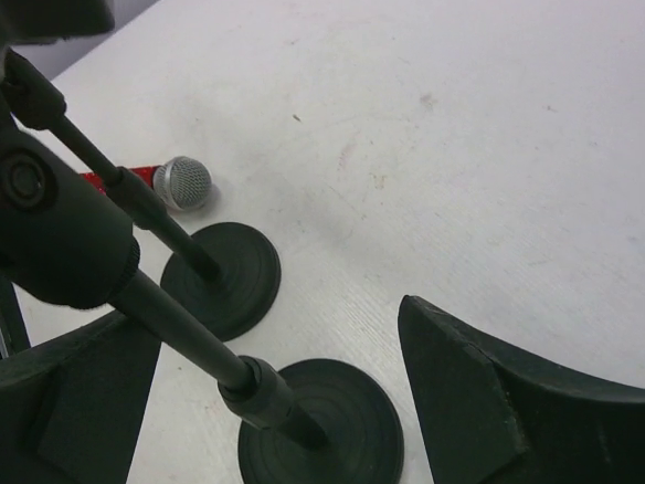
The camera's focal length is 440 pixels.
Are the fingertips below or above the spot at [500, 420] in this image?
above
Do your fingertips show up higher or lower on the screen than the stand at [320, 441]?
higher
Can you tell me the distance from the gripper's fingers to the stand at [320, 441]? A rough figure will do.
about 16 centimetres
